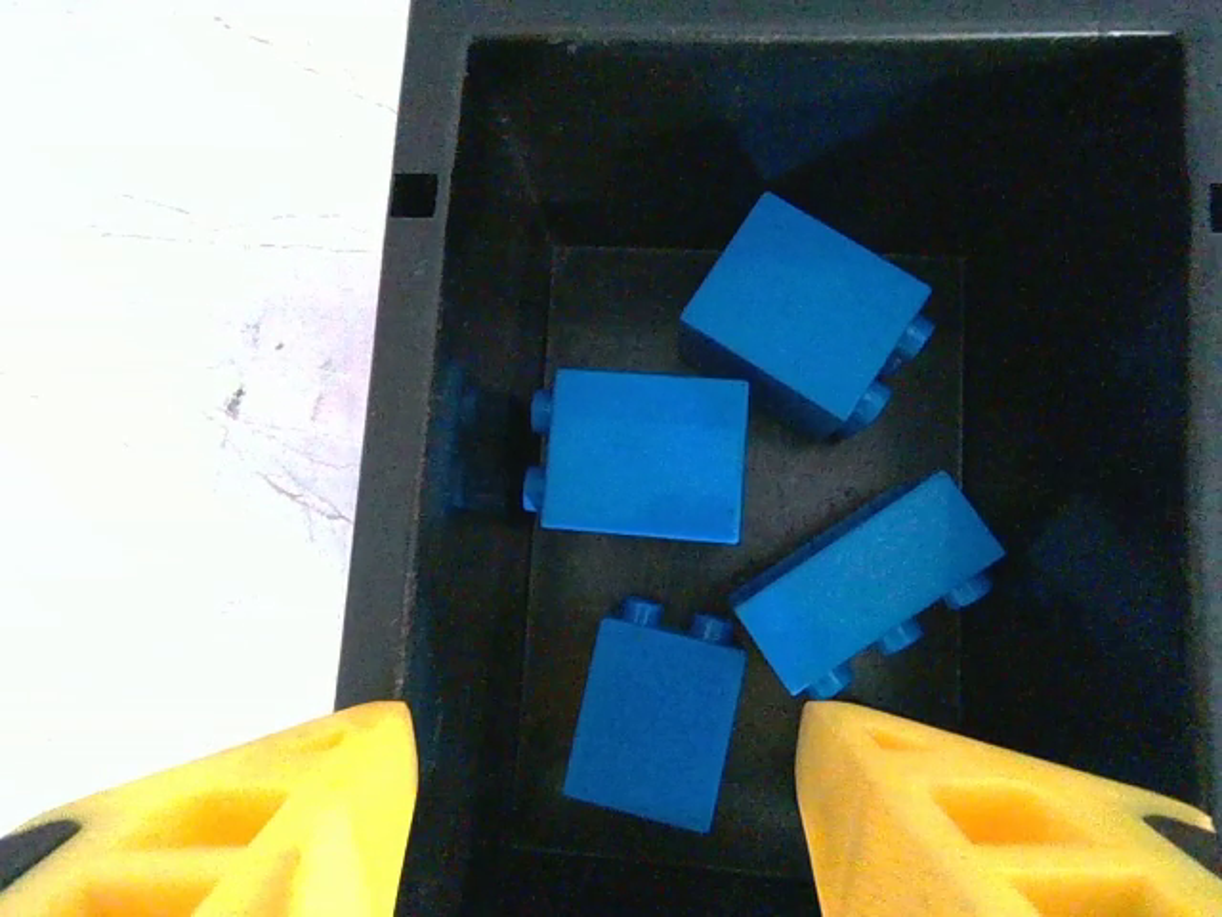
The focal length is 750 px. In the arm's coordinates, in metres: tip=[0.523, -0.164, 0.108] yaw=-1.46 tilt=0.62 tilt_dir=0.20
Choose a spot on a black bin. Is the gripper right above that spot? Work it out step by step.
Black bin: at (392, 478)
Going straight down, the gripper lands at: (625, 681)
Gap right in the image: about -0.030 m
Gap up in the image: about 0.035 m
Image right, in the arm's axes = (cos(yaw), sin(yaw)) = (cos(-1.46), sin(-1.46)) = (0.111, -0.994)
Image up, in the arm's axes = (-sin(yaw), cos(yaw)) = (0.994, 0.111)
Move = gap right * image right + gap up * image up = -0.030 * (0.111, -0.994) + 0.035 * (0.994, 0.111) = (0.031, 0.034) m
New position = tip + move = (0.523, -0.164) + (0.031, 0.034) = (0.554, -0.130) m
Distance to move = sqrt(0.031^2 + 0.034^2) = 0.046 m
Lined up (within 0.02 m)? 0.046 >= 0.02, so no
